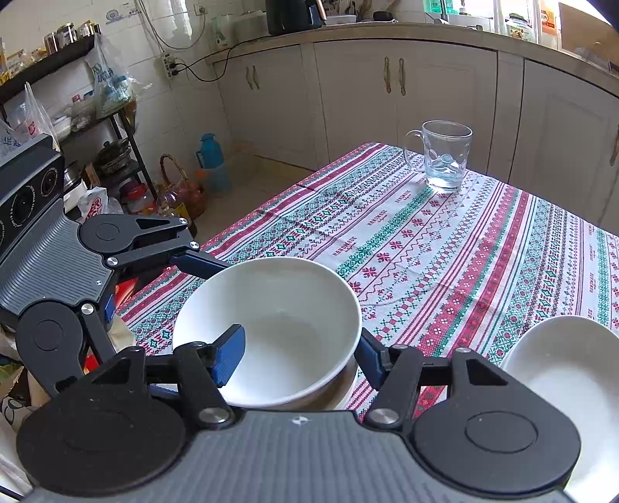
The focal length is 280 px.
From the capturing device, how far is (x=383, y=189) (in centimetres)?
43.3

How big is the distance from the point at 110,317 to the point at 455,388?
17.0 centimetres

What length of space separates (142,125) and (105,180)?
41.7 centimetres

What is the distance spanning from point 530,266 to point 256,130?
1.654 metres

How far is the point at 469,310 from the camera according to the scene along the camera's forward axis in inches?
9.83

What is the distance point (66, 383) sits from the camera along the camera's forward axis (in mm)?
92

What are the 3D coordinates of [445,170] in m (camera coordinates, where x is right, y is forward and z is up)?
(0.220, 0.377, 0.143)

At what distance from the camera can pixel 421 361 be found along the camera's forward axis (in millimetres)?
87

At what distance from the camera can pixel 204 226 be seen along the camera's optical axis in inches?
57.49

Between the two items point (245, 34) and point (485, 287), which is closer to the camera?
point (485, 287)

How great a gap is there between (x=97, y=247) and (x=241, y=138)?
5.980 feet

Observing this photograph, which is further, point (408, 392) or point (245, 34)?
point (245, 34)

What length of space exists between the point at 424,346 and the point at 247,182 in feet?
5.516

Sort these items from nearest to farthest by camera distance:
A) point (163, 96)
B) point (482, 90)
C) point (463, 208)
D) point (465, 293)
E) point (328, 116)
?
point (465, 293) < point (463, 208) < point (482, 90) < point (328, 116) < point (163, 96)

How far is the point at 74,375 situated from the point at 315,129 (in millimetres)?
1399

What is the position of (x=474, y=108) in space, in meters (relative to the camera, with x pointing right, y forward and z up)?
(0.570, 0.706, 0.510)

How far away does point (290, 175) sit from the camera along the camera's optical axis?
1.633 meters

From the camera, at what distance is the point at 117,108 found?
910 mm

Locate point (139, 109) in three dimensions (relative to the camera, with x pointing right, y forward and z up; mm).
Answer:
(-926, 1306, 904)

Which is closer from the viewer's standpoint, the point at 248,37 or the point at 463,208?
the point at 463,208

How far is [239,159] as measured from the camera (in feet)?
5.434

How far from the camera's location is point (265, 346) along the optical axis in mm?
176

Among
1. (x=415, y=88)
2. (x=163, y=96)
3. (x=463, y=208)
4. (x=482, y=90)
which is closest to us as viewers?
(x=463, y=208)
